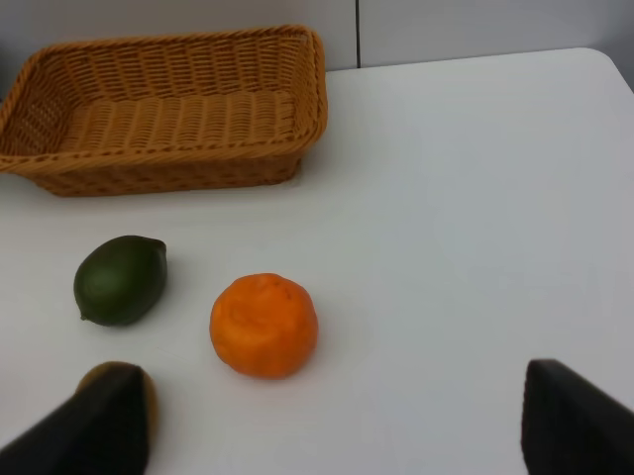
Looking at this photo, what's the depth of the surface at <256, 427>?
400 mm
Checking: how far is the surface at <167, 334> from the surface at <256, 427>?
104 mm
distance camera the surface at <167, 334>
454 mm
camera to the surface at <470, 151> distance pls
580 mm
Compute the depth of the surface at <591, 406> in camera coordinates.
97 mm
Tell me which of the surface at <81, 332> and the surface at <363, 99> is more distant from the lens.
The surface at <363, 99>
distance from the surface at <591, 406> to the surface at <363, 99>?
582 mm
